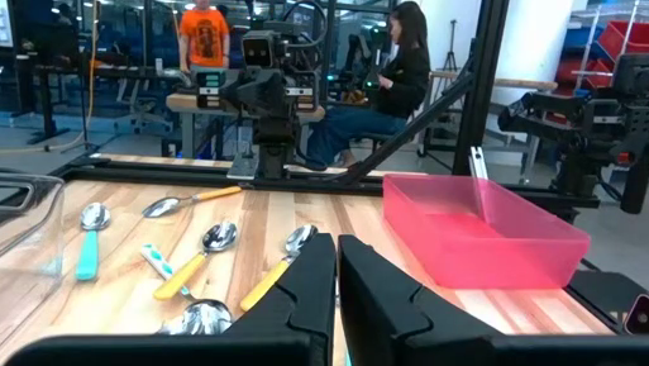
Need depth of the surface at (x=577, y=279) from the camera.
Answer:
~53.4 centimetres.
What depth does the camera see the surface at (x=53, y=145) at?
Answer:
~358.1 centimetres.
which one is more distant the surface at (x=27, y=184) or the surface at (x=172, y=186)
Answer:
The surface at (x=172, y=186).
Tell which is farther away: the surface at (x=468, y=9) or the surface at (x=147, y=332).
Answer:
The surface at (x=468, y=9).
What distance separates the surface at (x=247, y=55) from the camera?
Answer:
~58.7 centimetres.
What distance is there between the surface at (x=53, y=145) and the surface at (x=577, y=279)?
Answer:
~416.8 centimetres.
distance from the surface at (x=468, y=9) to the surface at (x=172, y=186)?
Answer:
~526.6 centimetres.
